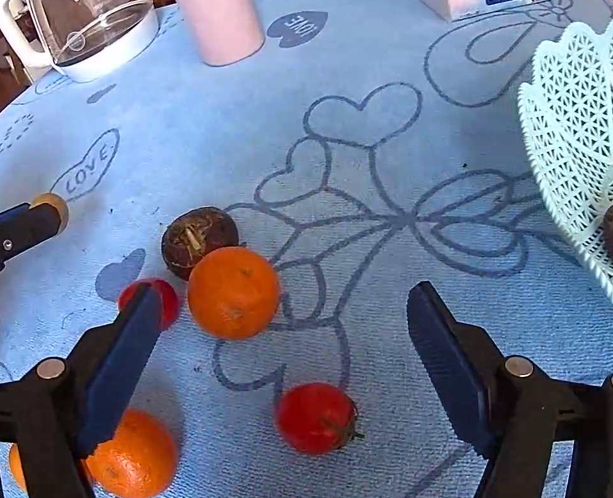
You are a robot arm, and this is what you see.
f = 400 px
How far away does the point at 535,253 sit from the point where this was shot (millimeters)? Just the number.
160
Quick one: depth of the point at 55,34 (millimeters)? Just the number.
352
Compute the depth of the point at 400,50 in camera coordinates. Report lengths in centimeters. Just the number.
27.1
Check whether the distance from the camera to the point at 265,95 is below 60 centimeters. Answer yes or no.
Yes.
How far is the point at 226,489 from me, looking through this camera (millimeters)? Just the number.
134
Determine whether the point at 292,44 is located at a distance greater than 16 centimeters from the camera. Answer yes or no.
Yes.
